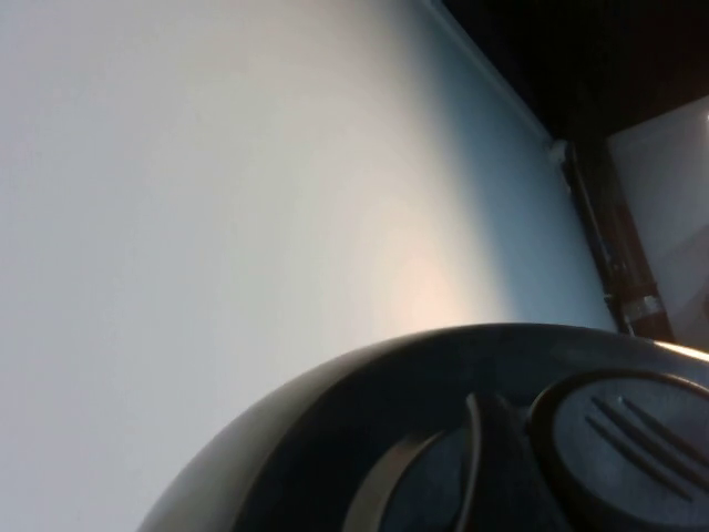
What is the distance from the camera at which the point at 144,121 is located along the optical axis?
1.570 feet

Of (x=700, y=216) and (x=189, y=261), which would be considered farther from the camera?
(x=700, y=216)

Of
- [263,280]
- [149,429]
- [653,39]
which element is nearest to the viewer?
[149,429]

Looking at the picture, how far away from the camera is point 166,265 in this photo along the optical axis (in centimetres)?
44.3

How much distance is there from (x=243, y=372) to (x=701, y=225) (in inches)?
48.76

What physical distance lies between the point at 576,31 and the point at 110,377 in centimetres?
127.0

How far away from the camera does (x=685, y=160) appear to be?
1.42m

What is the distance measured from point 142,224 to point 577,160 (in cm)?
124.2

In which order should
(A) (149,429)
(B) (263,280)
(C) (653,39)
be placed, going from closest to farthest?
(A) (149,429) < (B) (263,280) < (C) (653,39)

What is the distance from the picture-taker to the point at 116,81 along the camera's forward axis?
0.47 m

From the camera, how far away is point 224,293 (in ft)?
1.56

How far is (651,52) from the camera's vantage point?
1379 mm

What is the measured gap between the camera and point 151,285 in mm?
426

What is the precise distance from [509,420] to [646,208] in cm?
151.2

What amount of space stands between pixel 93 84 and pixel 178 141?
0.233 ft

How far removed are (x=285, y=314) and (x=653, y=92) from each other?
123.4cm

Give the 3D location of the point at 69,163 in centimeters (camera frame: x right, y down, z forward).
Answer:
(-17.2, -6.8, 41.2)

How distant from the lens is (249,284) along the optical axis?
19.80 inches

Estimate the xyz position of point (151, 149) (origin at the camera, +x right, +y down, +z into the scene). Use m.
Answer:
(-0.140, -0.089, 0.473)

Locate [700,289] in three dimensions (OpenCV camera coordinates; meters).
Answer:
(0.722, 0.031, 1.391)

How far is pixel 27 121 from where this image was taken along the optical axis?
400mm

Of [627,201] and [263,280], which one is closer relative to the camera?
[263,280]

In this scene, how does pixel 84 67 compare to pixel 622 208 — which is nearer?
pixel 84 67
